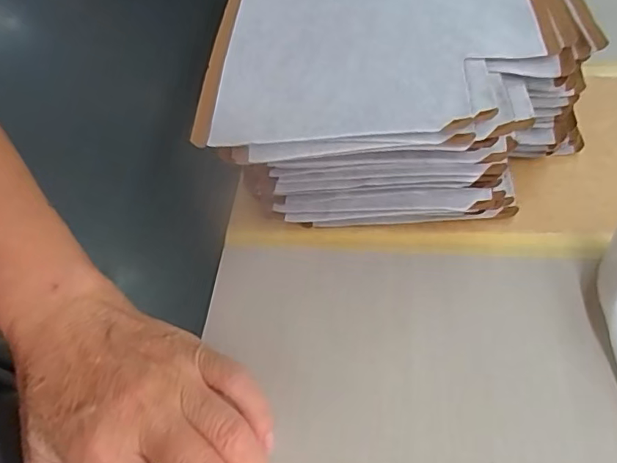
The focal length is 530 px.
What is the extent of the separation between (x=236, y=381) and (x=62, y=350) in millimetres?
84

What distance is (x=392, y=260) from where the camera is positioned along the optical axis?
0.324 metres

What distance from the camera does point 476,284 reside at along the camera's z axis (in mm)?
307

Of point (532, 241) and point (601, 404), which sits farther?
point (532, 241)

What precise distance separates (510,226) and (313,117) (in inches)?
5.87

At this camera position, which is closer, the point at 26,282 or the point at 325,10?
the point at 26,282

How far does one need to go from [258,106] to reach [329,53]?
0.168 feet

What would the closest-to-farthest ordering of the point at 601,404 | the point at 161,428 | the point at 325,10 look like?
the point at 161,428, the point at 601,404, the point at 325,10

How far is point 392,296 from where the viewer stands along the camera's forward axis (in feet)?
1.026

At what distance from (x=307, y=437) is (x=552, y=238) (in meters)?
0.186

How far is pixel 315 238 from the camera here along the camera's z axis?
34.0 cm

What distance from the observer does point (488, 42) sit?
0.278 meters

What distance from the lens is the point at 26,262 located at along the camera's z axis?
28.3 centimetres

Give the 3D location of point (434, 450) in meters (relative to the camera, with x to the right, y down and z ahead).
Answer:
(0.062, 0.107, 0.261)

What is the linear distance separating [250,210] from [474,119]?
15.7 cm

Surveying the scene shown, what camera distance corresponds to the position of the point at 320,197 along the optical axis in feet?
1.052

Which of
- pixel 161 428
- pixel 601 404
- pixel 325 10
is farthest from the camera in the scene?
pixel 325 10

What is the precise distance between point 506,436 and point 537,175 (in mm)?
176

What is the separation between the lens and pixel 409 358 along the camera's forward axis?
293 millimetres

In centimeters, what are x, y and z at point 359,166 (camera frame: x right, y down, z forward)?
(2.9, -3.6, 29.1)

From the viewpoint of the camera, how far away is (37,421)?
0.251 meters

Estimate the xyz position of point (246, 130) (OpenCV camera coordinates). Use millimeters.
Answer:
(-31, -52, 271)
